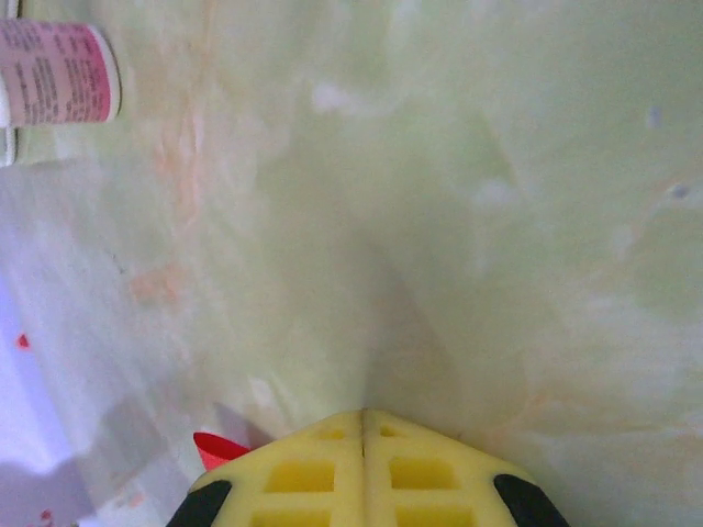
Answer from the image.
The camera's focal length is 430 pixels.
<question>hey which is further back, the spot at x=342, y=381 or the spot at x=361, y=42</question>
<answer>The spot at x=342, y=381.</answer>
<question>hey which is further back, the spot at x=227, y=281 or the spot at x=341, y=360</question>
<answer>The spot at x=227, y=281.</answer>
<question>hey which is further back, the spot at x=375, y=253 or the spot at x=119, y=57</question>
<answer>The spot at x=119, y=57.</answer>
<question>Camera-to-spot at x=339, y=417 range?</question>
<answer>0.086 meters.</answer>
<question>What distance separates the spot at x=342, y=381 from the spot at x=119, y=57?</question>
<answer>0.119 meters.</answer>
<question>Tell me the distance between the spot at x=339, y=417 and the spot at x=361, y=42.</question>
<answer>0.069 meters.</answer>
